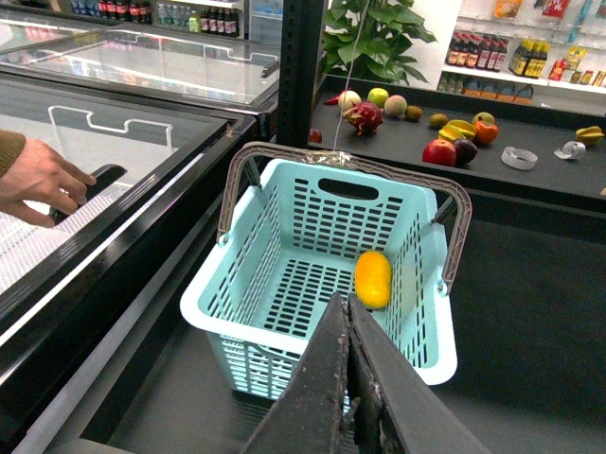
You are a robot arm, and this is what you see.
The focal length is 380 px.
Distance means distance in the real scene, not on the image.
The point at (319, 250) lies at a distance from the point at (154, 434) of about 41.5 cm.
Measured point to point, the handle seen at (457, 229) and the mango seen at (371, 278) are 24.7 cm apart.
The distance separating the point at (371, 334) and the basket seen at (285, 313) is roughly 56.9 cm.
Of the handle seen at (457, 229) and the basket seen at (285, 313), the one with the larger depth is the basket.
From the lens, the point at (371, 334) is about 7.9 cm away.
